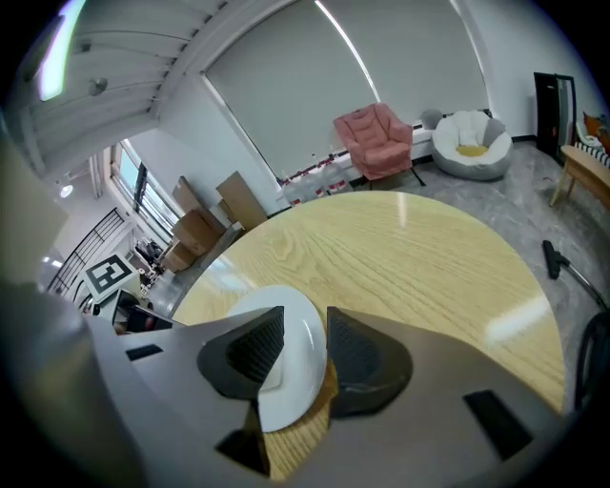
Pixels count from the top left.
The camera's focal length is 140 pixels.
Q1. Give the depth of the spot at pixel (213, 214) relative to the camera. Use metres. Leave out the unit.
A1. 2.02

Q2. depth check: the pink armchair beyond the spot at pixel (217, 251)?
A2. no

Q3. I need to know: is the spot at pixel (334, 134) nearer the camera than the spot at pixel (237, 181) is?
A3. yes

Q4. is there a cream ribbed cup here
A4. no

